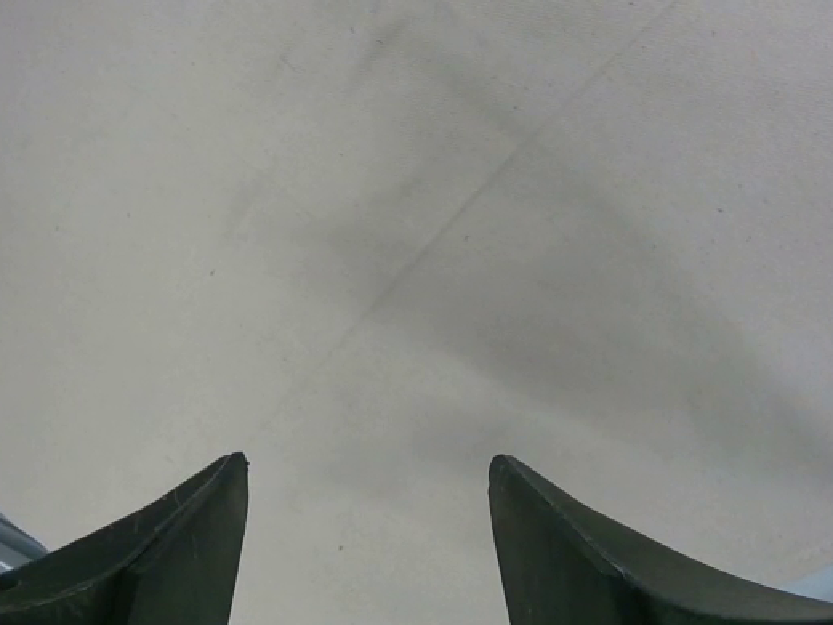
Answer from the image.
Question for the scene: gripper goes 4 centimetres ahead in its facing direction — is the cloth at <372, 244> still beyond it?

yes

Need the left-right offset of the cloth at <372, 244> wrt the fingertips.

0.1 centimetres right

